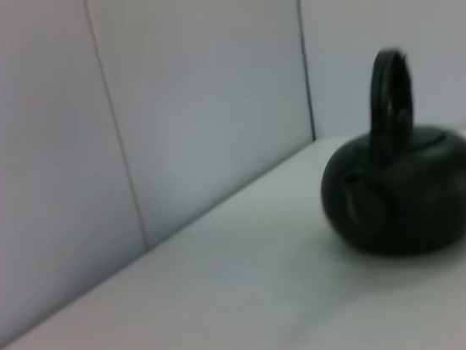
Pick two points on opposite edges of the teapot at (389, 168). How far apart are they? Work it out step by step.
Actual size ~ 11.5 cm
Edge pixels: (327, 216), (442, 129)
Size in pixels = sqrt((442 - 327)**2 + (216 - 129)**2) = 144 px
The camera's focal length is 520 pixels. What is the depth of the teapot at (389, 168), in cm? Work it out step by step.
Distance from the camera = focal length * actual size / size in pixels = 520 * 11.5 / 144 = 41.5 cm
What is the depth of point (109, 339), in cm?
38.5
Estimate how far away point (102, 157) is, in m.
0.488
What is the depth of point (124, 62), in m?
0.504
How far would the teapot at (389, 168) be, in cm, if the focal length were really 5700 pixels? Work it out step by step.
Distance from the camera = focal length * actual size / size in pixels = 5700 * 11.5 / 144 = 455.2 cm
